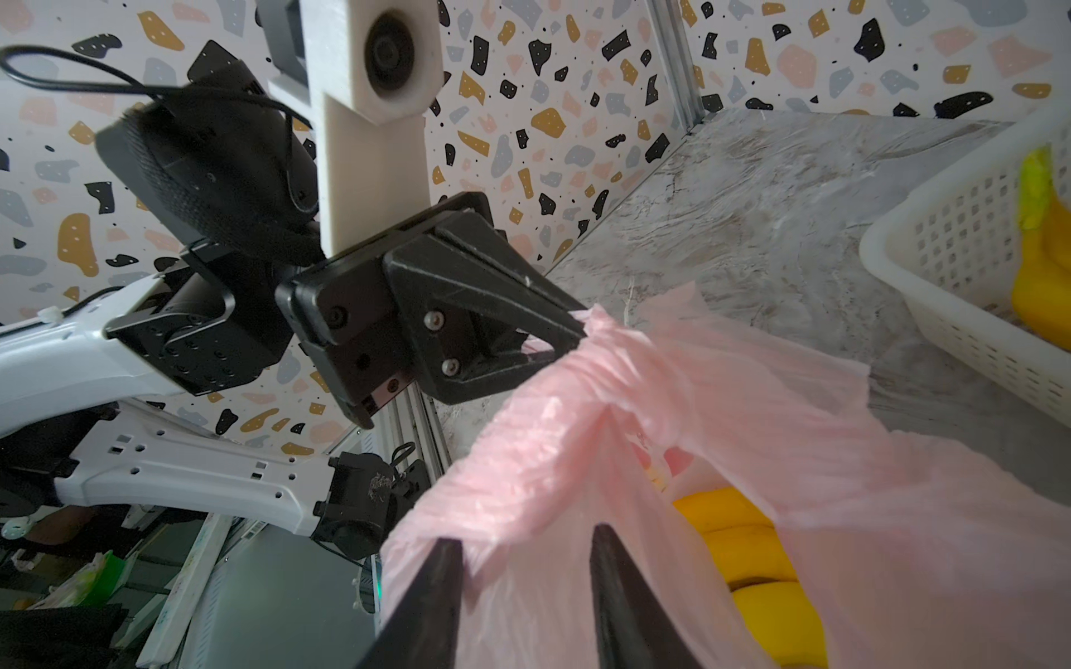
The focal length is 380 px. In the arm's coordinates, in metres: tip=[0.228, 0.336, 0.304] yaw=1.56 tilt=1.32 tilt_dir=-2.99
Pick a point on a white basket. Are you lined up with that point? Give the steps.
White basket: pixel (942, 249)
Where the gripper would land, going straight down: (529, 545)
Offset right in the picture ≈ 0.243 m
Offset up in the picture ≈ 0.219 m
Picture right, in the arm's axes = (cos(yaw), sin(yaw)) = (cos(1.56), sin(1.56)) = (0.011, 1.000)
Picture up, in the arm's axes = (-sin(yaw), cos(yaw)) = (-1.000, 0.011)
Move = offset right × picture right + offset up × picture up = 0.243 × (0.011, 1.000) + 0.219 × (-1.000, 0.011) = (-0.216, 0.245) m
New position = tip + move = (0.228, 0.336) + (-0.216, 0.245) = (0.012, 0.581) m
Distance to move = √((-0.216)² + 0.245²) = 0.327 m
Lined up (within 0.02 m)? 0.327 ≥ 0.02, so no
